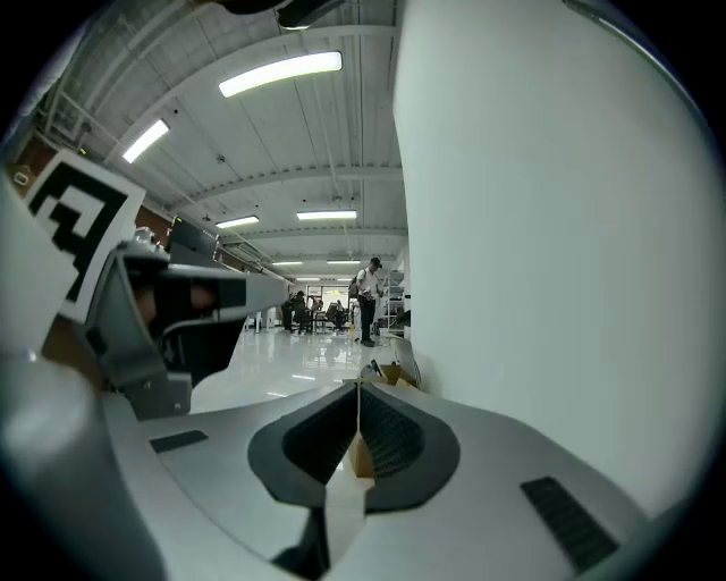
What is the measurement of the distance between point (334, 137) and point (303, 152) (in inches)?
22.84

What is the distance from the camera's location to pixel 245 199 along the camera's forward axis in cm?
319.3

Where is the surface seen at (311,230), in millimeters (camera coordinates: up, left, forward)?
(1784, 1344, 4576)

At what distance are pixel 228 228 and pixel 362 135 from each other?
435.8 centimetres

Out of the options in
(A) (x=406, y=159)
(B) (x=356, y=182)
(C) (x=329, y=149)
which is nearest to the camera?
(A) (x=406, y=159)

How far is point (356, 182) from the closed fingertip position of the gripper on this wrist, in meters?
3.681

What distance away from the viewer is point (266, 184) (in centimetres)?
264.9

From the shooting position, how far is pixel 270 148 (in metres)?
2.103

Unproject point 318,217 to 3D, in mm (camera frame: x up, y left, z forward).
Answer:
(1647, 876, 3438)

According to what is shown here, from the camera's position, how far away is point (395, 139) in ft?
6.745

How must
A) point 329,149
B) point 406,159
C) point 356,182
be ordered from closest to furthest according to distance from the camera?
1. point 406,159
2. point 329,149
3. point 356,182

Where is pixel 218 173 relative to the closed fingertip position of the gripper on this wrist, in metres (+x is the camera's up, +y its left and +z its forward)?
(2.393, 2.707, 2.225)

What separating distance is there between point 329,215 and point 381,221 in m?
1.608

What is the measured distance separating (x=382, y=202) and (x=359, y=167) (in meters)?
1.145

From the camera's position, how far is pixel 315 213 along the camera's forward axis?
332.1cm

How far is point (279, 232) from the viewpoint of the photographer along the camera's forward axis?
4.554 meters

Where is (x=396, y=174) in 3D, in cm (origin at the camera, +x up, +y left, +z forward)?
(209.3, -65.0, 259.9)

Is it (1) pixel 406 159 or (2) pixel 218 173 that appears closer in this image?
(1) pixel 406 159

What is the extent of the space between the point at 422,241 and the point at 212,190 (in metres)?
4.416

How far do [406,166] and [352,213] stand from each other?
104.06 inches

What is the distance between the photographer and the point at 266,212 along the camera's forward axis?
377.6 cm

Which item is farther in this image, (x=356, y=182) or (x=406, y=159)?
(x=356, y=182)

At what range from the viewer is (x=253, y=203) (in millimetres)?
3390

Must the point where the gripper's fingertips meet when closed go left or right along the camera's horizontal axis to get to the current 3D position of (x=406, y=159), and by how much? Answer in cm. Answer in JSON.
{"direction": "right", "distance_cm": 30.0}

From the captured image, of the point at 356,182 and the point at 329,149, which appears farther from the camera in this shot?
the point at 356,182

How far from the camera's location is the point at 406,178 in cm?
91.9
